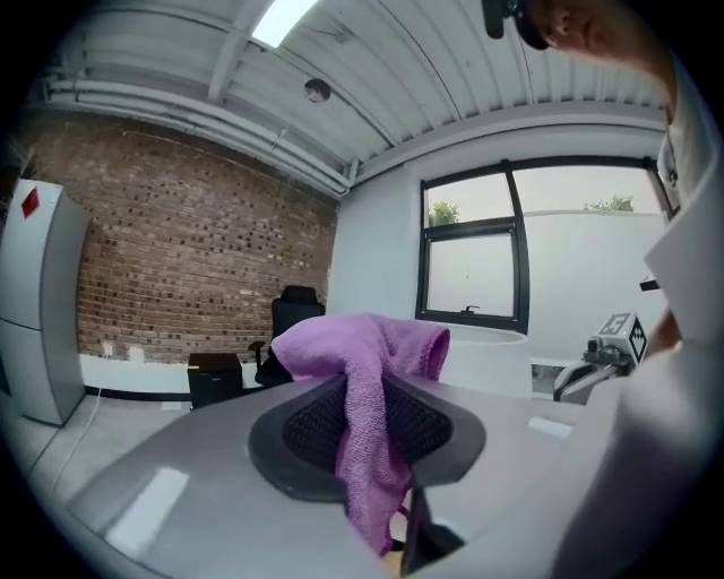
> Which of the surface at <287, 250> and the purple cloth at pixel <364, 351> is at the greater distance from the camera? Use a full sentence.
As for the surface at <287, 250> and the purple cloth at pixel <364, 351>, the farther away is the surface at <287, 250>.
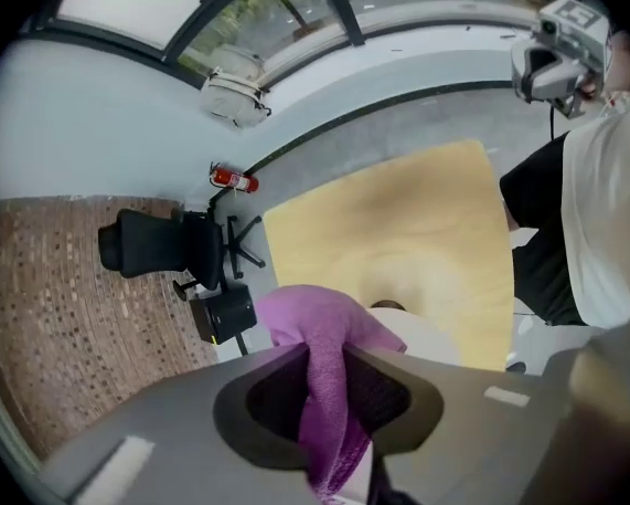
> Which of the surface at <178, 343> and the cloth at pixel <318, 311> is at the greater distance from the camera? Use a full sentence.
As for the surface at <178, 343> and the cloth at pixel <318, 311>, the farther away is the surface at <178, 343>.
